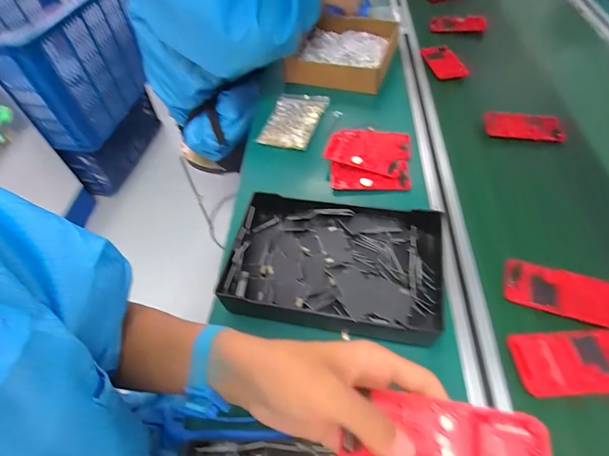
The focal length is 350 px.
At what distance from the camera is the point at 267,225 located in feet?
1.558

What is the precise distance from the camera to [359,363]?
239 mm

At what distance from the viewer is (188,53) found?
69.5 cm

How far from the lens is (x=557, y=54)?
83.6cm

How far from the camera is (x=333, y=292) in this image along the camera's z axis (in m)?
0.395

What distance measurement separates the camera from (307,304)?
38.7 centimetres

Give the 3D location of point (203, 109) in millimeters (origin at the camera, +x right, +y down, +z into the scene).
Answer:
(-245, -288, 843)

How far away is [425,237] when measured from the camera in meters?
0.473

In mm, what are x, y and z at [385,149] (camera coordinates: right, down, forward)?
(135, -131, 578)

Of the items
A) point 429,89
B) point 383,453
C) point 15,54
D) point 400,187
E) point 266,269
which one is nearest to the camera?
point 383,453

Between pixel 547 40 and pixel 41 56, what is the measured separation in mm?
1379

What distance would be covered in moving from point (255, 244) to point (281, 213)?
0.067 m

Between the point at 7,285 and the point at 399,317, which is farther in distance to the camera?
the point at 399,317

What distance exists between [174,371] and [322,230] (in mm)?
233

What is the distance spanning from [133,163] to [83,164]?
225mm

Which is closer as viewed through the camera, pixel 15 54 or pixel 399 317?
pixel 399 317

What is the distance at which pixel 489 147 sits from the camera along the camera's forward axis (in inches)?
24.42

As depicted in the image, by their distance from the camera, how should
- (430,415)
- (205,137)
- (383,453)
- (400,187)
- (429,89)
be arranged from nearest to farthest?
1. (383,453)
2. (430,415)
3. (400,187)
4. (429,89)
5. (205,137)

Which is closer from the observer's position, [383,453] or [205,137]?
[383,453]

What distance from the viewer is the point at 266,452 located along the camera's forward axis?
0.325m

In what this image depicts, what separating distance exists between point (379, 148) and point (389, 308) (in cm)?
30.4

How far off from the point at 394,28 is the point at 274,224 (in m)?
0.596

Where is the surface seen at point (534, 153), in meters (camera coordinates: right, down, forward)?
(0.389, -0.127, 0.584)
